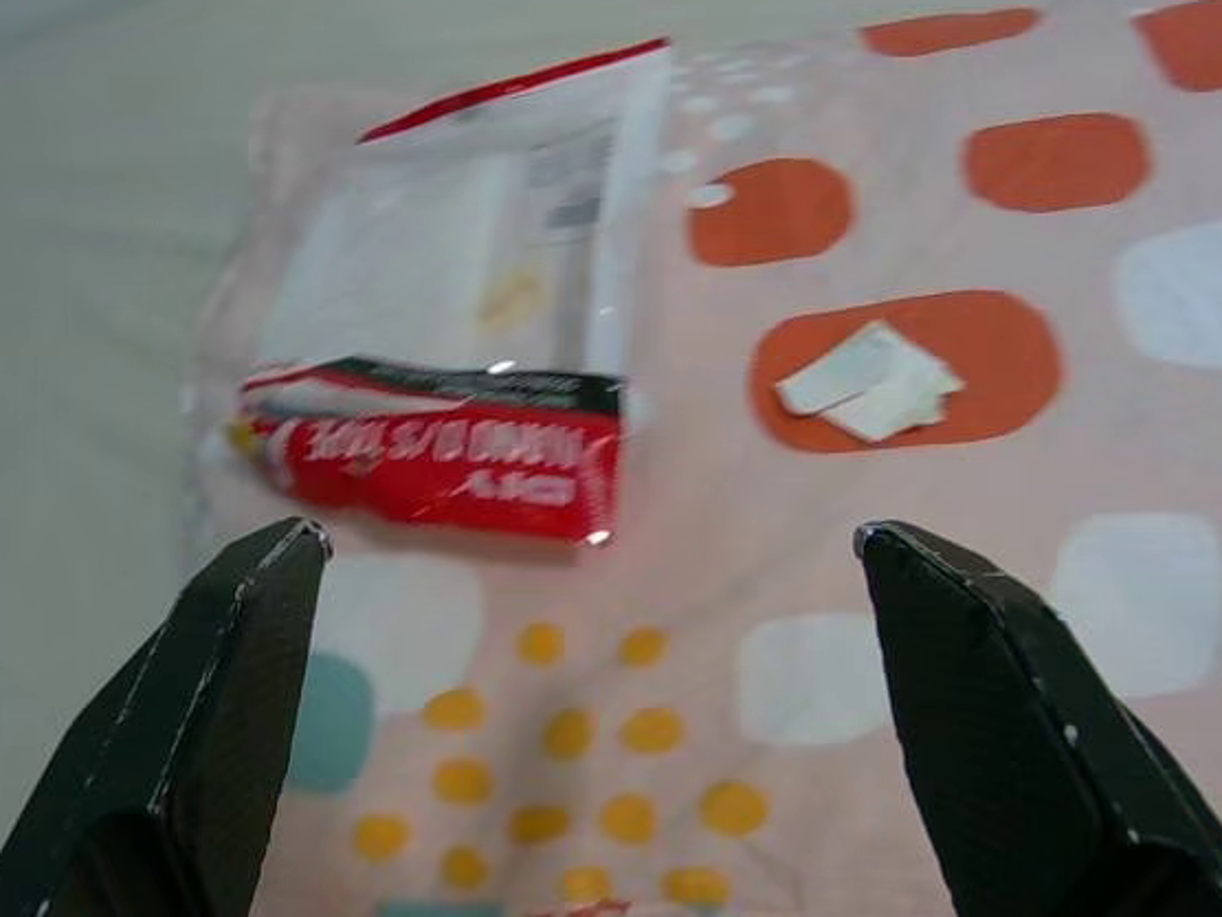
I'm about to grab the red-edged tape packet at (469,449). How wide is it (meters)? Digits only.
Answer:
0.043
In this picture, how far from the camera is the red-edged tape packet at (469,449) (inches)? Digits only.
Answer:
9.3
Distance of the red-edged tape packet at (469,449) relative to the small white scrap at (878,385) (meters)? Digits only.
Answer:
0.111
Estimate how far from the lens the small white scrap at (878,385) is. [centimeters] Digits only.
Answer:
23.8
